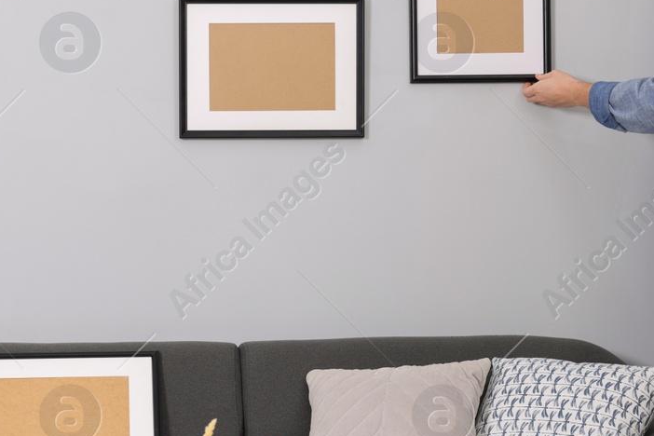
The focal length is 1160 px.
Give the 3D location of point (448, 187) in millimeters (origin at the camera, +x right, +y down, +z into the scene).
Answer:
(337, -84, 3254)

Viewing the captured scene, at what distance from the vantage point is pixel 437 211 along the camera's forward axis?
3.25m

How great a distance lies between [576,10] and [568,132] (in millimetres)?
345

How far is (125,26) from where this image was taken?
3.16 meters

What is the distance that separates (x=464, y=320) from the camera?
3247 millimetres

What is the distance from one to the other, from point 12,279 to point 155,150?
52 centimetres

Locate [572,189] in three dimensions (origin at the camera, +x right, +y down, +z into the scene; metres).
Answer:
(0.68, -0.08, 3.29)

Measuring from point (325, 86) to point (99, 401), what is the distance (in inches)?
41.4

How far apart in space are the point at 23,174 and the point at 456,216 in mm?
1200

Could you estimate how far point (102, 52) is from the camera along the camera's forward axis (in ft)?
10.3

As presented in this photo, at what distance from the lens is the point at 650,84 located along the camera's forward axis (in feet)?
9.59

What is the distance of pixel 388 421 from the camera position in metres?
2.77

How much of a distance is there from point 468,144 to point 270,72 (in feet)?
1.93

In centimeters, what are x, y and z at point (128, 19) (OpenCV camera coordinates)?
(-55, -55, 316)

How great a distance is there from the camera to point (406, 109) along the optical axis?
3.25 meters

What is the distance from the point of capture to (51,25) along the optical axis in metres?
3.13

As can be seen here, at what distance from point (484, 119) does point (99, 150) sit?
107 centimetres

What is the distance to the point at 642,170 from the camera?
330cm
